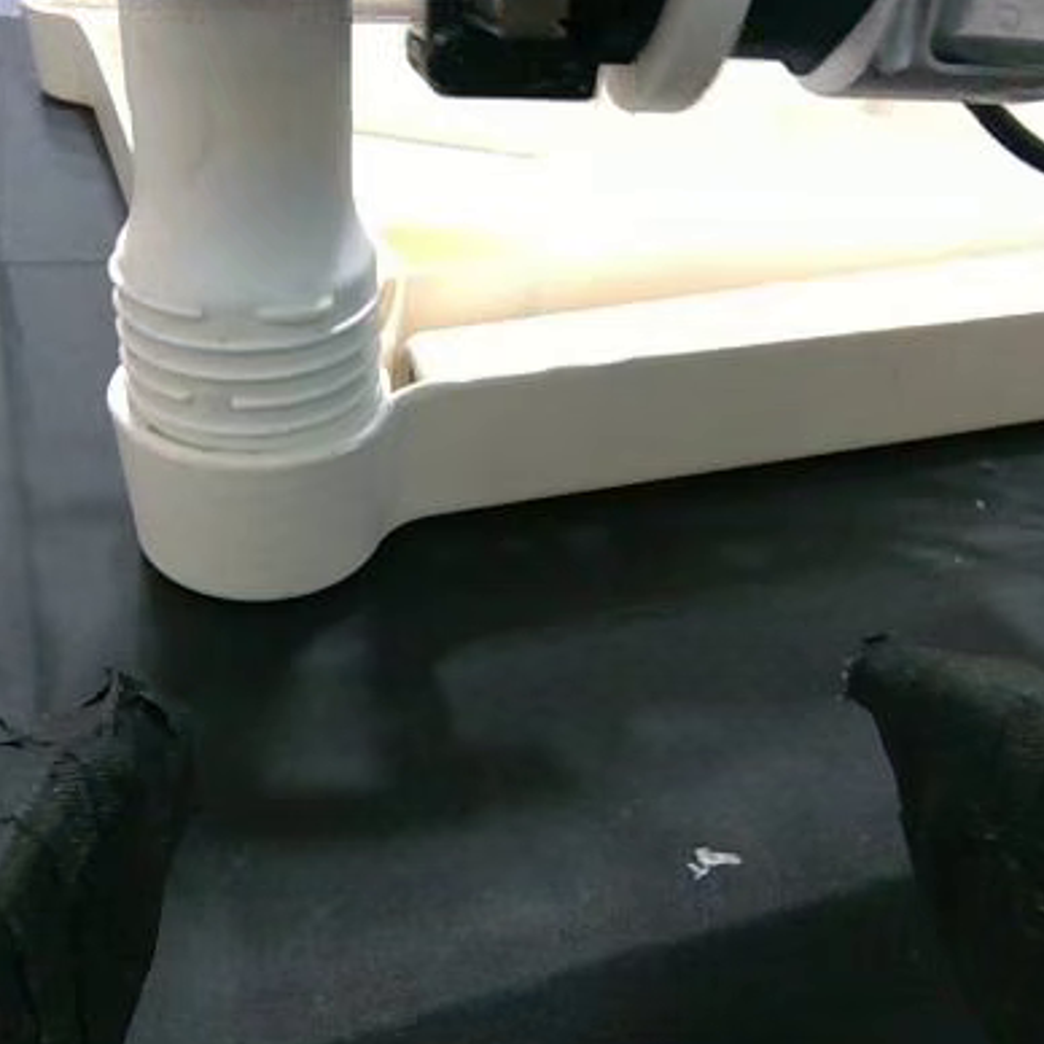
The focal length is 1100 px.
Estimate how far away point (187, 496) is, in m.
0.219
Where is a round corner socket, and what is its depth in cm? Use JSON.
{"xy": [243, 528], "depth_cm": 22.4}
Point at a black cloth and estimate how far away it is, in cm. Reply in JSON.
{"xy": [453, 994], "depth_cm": 19.0}
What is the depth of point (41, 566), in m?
0.252
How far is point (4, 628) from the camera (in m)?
0.237
